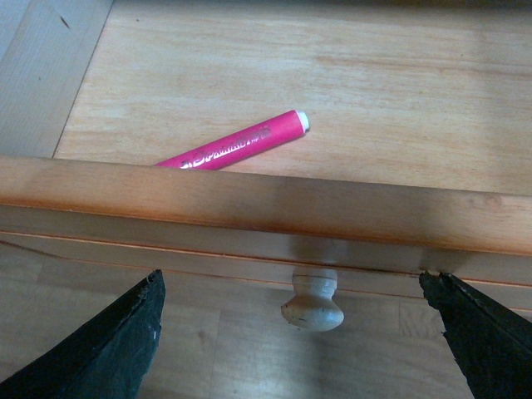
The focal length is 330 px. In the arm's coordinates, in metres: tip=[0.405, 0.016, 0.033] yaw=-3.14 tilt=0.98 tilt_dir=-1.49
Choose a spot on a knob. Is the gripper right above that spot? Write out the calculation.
Knob: pixel (312, 304)
Going straight down, the gripper lands at: (292, 277)
Error right in the picture ≈ 0.007 m
Error up in the picture ≈ -0.004 m
Picture right, in the arm's axes = (cos(yaw), sin(yaw)) = (cos(-3.14), sin(-3.14)) = (-1.000, -0.002)
Picture up, in the arm's axes = (-sin(yaw), cos(yaw)) = (0.002, -1.000)
Move = error right × picture right + error up × picture up = 0.007 × (-1.000, -0.002) + (-0.004) × (0.002, -1.000) = (-0.007, 0.004) m
Target = tip + move = (0.405, 0.016) + (-0.007, 0.004) = (0.398, 0.020) m
Distance to move = √((-0.007)² + 0.004²) = 0.008 m
Lined up (within 0.02 m)? 0.008 < 0.02, so yes
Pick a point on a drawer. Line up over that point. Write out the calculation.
Drawer: pixel (249, 204)
Going straight down, the gripper lands at: (292, 277)
Error right in the picture ≈ -0.009 m
Error up in the picture ≈ 0.010 m
Picture right, in the arm's axes = (cos(yaw), sin(yaw)) = (cos(-3.14), sin(-3.14)) = (-1.000, -0.002)
Picture up, in the arm's axes = (-sin(yaw), cos(yaw)) = (0.002, -1.000)
Move = error right × picture right + error up × picture up = -0.009 × (-1.000, -0.002) + 0.010 × (0.002, -1.000) = (0.009, -0.010) m
Target = tip + move = (0.405, 0.016) + (0.009, -0.010) = (0.414, 0.006) m
Distance to move = √(0.009² + (-0.010)²) = 0.013 m
Already lined up (within 0.02 m)? 0.013 < 0.02, so yes
